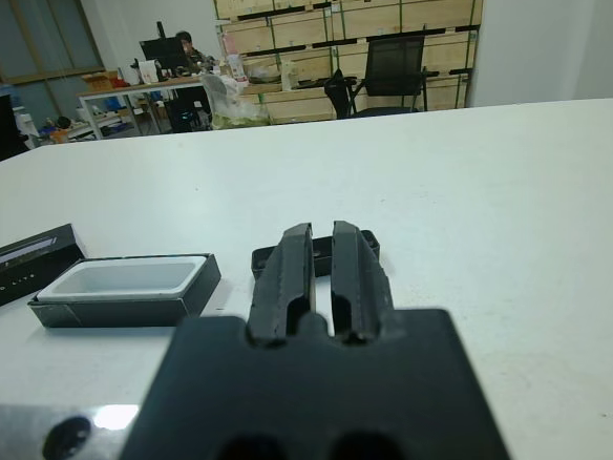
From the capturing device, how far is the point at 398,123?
60.3 cm

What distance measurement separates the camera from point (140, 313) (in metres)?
0.20

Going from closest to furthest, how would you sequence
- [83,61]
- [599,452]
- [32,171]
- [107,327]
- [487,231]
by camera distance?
[599,452]
[107,327]
[487,231]
[32,171]
[83,61]

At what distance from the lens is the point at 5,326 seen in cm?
22.2

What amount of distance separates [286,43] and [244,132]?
2244mm

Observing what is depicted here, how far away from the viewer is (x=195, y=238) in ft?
0.98

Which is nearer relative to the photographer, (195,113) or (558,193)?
(558,193)

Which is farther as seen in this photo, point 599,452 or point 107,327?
point 107,327

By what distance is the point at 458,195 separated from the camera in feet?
1.03

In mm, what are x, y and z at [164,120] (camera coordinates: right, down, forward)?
(-1529, -1179, 3485)

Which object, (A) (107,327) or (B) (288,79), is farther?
(B) (288,79)

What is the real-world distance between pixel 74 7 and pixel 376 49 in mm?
3906

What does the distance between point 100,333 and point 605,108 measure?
31.64 inches

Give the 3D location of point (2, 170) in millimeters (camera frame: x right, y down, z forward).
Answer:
(-627, -122, 661)

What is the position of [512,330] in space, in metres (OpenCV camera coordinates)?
(0.115, 0.056, 0.167)

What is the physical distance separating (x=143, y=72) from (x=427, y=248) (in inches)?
141.48

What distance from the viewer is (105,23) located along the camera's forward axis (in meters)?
3.65

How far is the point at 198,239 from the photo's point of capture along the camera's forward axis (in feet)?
0.97

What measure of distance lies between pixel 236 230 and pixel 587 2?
8.403 ft

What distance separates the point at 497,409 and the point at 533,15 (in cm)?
255.3

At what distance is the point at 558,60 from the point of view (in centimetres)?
188.2

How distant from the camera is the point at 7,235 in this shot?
0.37 m

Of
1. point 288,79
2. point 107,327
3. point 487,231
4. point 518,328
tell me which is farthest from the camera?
point 288,79
